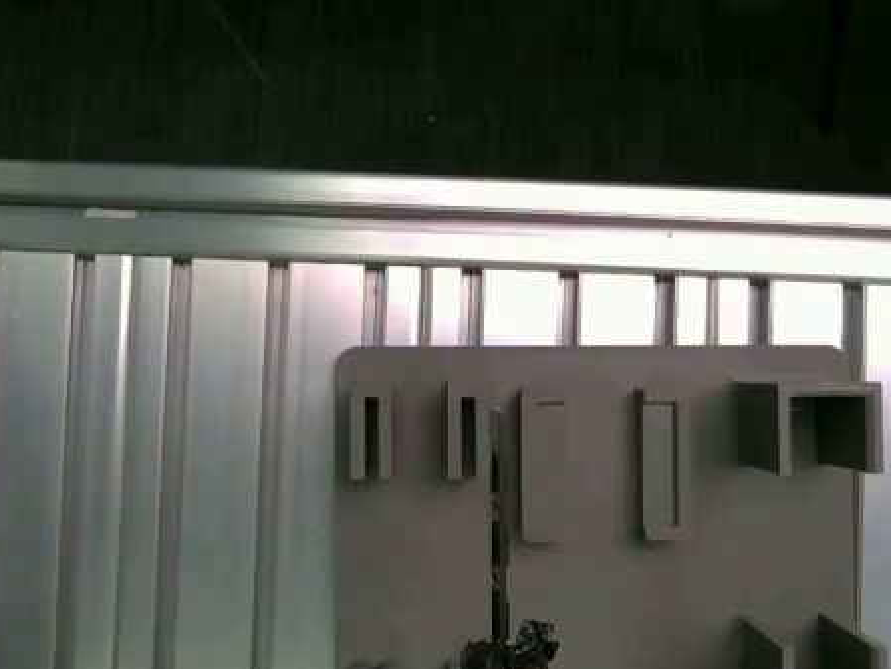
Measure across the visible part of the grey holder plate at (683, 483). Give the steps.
Actual size ≈ 20.9 cm
Edges: (338, 562), (858, 562)
Size in pixels = 858 - 338 = 520 px
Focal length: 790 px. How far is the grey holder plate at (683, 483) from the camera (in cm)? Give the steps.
Distance = focal length · actual size / size in pixels = 790 · 20.9 / 520 = 31.8 cm
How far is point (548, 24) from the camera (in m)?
1.107
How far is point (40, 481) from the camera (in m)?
0.312
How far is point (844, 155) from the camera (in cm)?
110.0
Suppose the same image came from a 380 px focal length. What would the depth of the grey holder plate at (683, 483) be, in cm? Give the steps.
Distance = focal length · actual size / size in pixels = 380 · 20.9 / 520 = 15.3 cm
